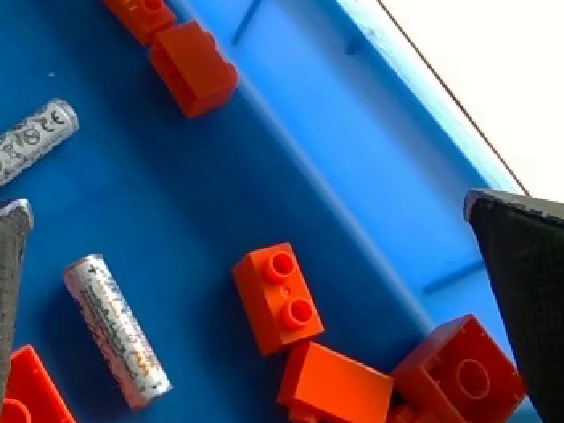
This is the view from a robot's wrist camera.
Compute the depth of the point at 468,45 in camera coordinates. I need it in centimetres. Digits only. 31.9
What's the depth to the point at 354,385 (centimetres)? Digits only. 19.5
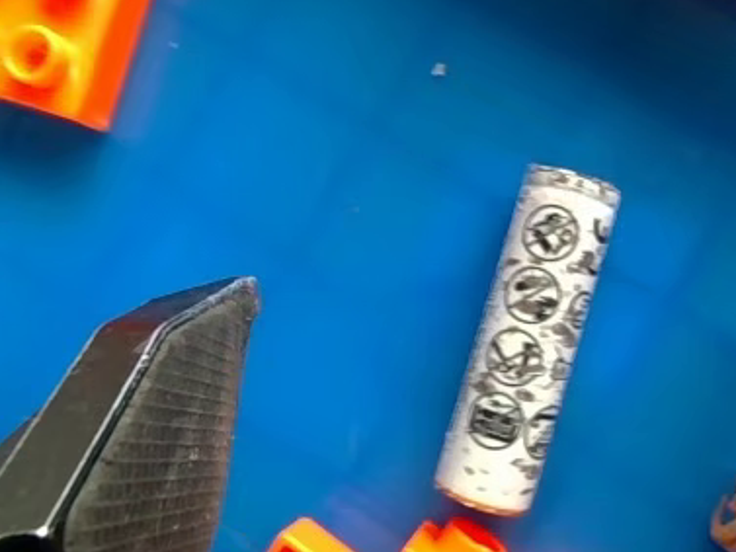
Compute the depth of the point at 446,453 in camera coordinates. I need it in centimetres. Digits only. 11.2
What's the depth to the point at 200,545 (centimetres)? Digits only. 8.4
